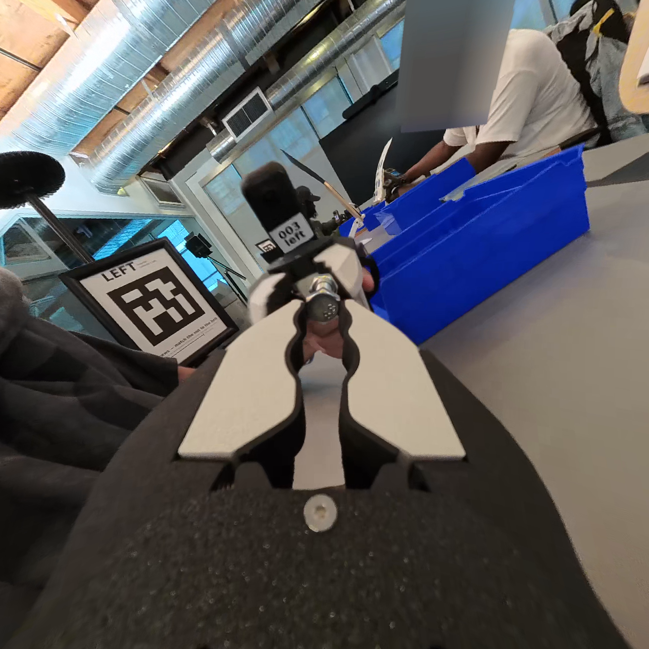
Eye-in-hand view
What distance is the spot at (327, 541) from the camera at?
Approximately 4.6 cm
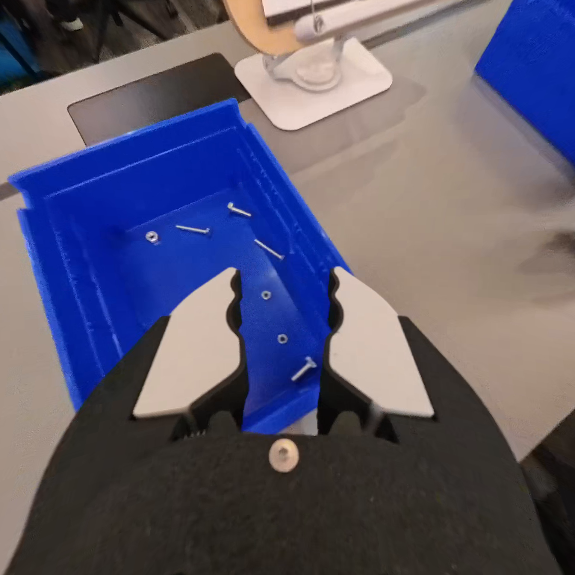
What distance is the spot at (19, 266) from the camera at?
Approximately 28.7 cm
